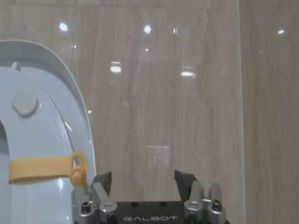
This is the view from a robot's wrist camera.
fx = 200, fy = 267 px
Prompt: Please compute the straight-line distance between the tag near column 42, row 170 and the spot at pixel column 223, row 68. [cm] A rough figure will do.
Response: Around 51 centimeters

Prompt: whats closer to the camera the spot at pixel column 86, row 61 or the tag near column 42, row 170
Response: The tag near column 42, row 170

Prompt: Camera distance of the spot at pixel column 171, row 106? [cm] A rough figure will do.
Response: Around 55 centimeters

Prompt: Does the camera see the spot at pixel column 72, row 113 from a shorter distance than the spot at pixel column 23, row 164? (Y/N)
Response: N

